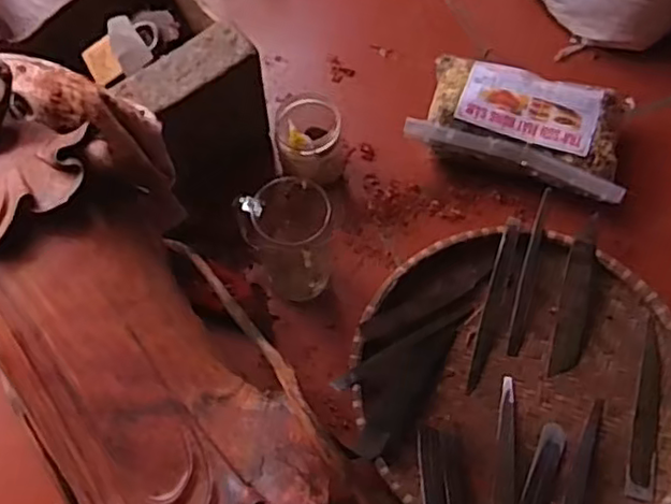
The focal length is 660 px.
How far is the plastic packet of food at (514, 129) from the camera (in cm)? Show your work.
Edges: (403, 124), (625, 192)
True size ≈ 26.1 cm
Size in the image = √((625 - 403)² + (192 - 124)²) = 232 px
Distance = focal length · true size / size in the image = 660 · 26.1 / 232 = 74.2 cm
